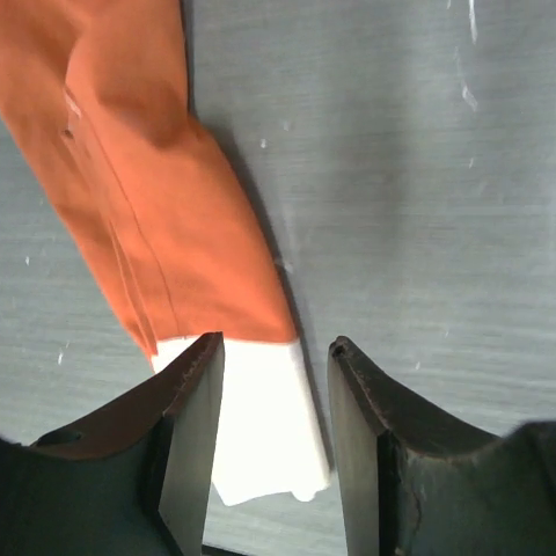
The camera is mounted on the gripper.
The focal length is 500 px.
- fingertip approach offset of the orange cloth near (78, 60): 0.09 m
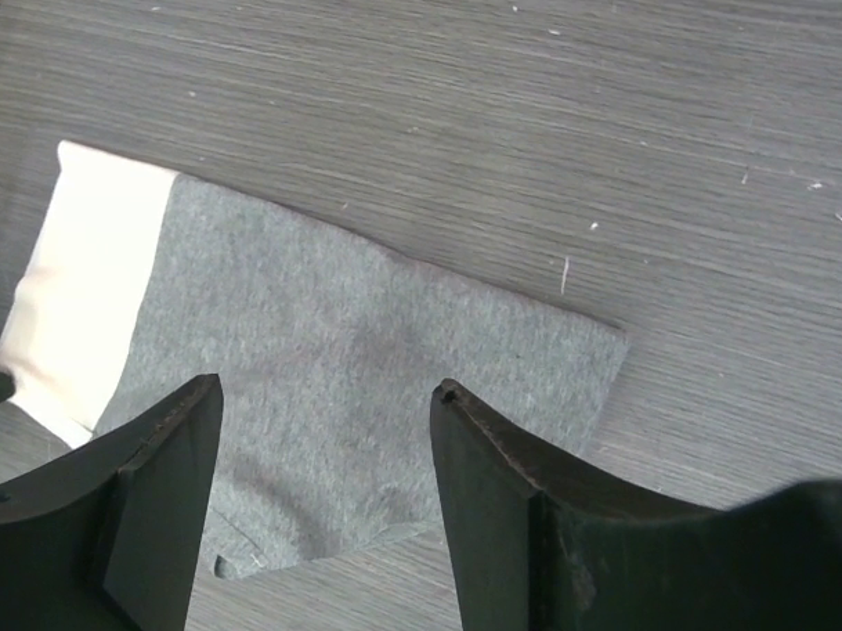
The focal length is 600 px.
- fingertip approach offset of the grey cloth near (329, 324): 0.10 m
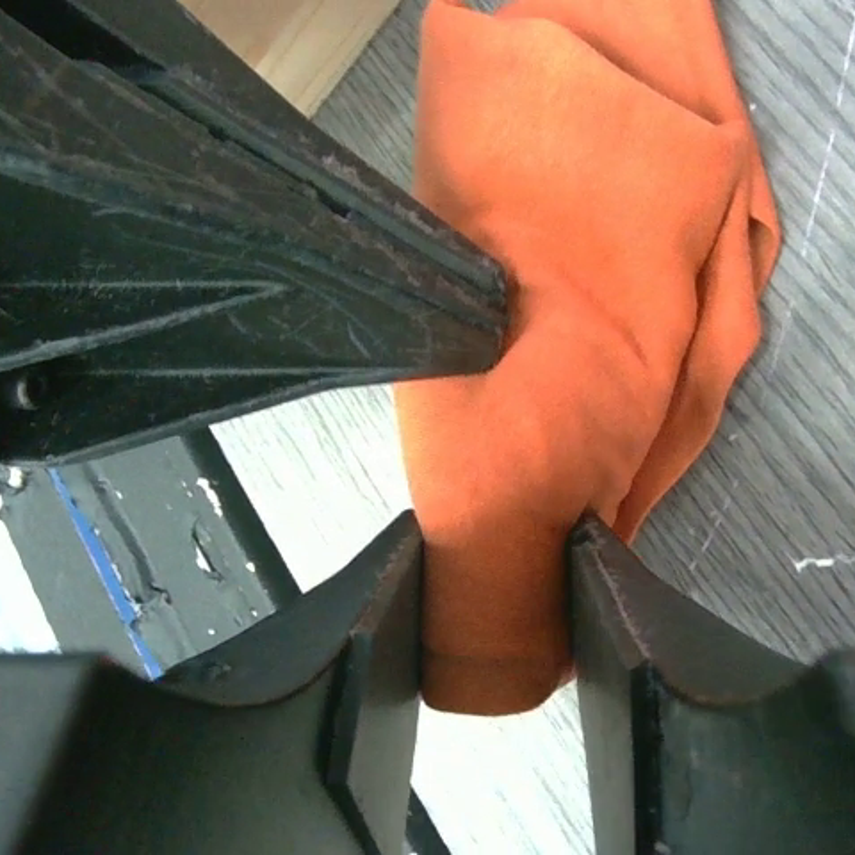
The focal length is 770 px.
- fingertip approach offset of the cloth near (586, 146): 0.03 m
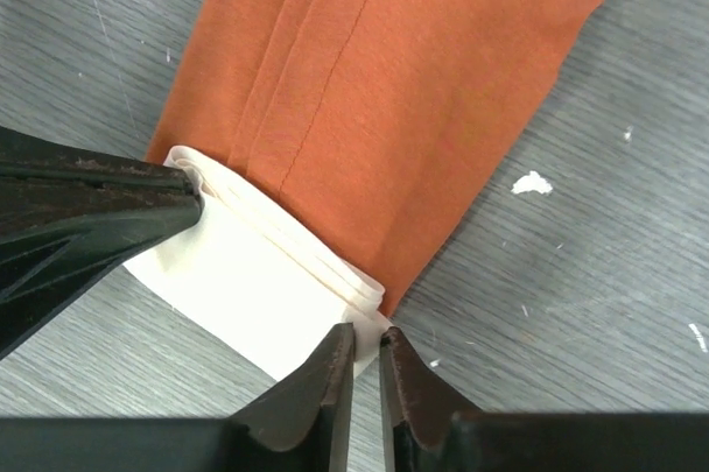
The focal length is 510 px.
- fingertip approach offset of the orange cloth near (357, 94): 0.05 m
